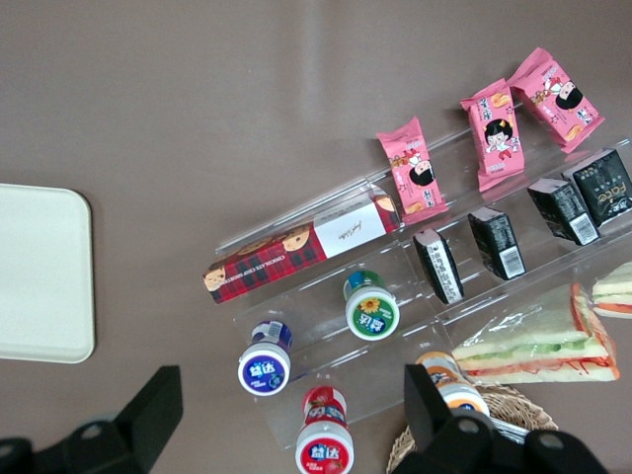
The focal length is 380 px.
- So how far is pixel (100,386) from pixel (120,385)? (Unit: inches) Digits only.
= 1.3
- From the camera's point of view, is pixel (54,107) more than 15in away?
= Yes
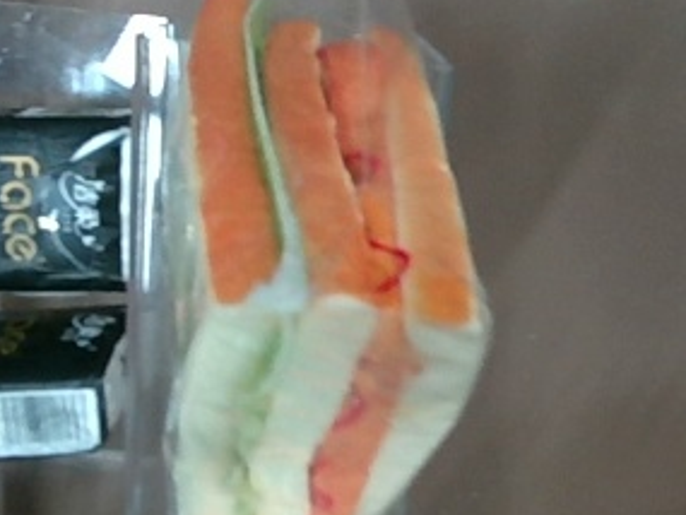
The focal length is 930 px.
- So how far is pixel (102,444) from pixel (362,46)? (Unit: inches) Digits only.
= 5.6
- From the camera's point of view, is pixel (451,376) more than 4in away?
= Yes
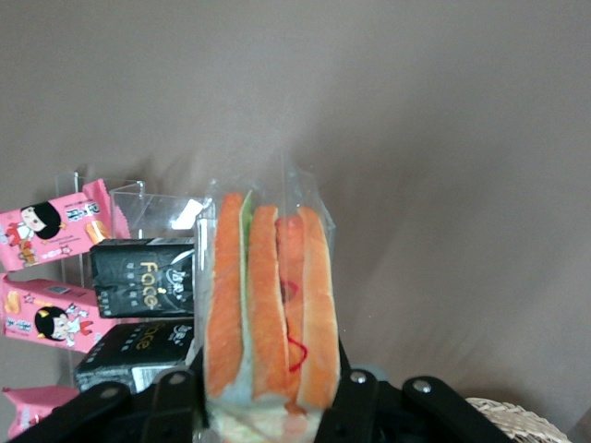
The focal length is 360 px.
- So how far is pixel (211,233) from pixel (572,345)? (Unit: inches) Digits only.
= 16.4
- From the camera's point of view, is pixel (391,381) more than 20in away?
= No
